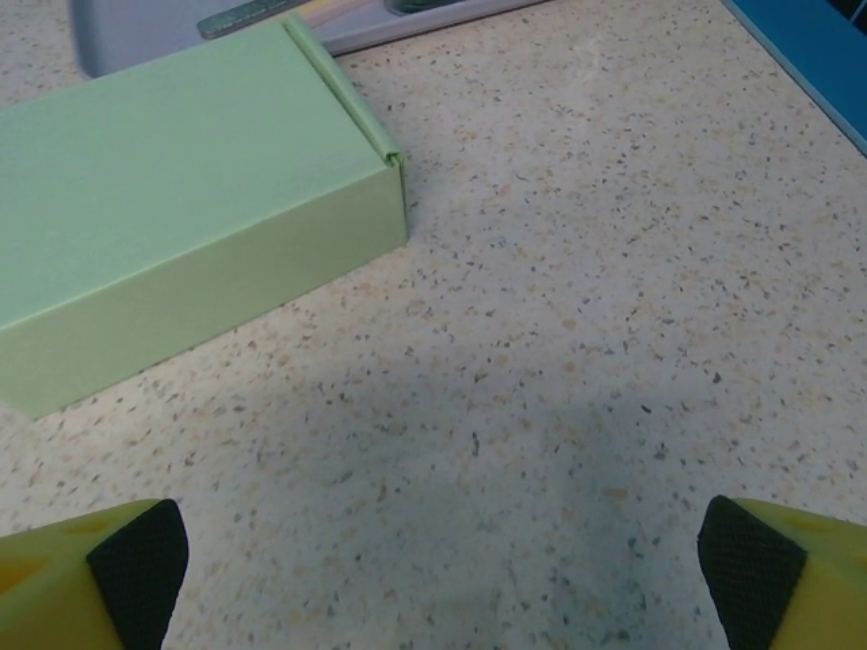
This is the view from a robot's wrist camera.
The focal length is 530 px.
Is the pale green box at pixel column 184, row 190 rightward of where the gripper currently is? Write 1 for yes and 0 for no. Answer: 0
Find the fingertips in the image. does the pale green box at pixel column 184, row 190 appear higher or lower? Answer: The pale green box at pixel column 184, row 190 is higher in the image.
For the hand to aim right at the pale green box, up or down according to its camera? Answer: It's up.
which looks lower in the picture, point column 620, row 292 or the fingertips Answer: In the picture, the fingertips appear lower than point column 620, row 292.
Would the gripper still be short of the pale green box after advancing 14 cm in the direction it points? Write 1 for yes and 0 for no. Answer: 0
